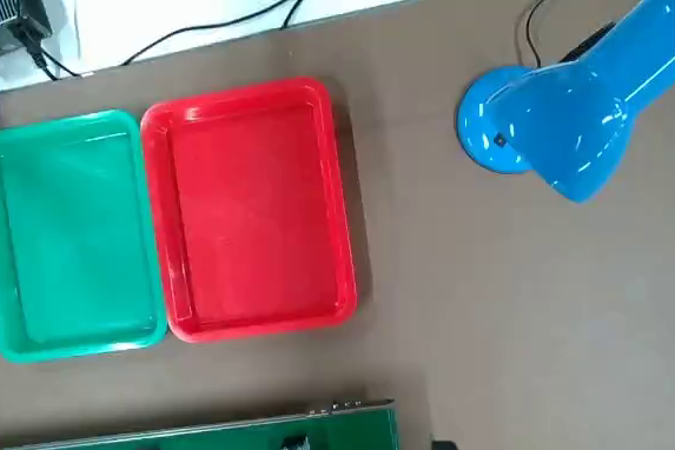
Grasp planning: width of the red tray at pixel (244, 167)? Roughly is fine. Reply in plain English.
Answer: Just about 0.26m.
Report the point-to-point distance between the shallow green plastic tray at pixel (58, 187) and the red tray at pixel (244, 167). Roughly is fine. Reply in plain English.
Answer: I get 0.28m.
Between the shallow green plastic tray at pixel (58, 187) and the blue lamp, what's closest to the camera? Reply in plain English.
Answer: The blue lamp, by the look of it.
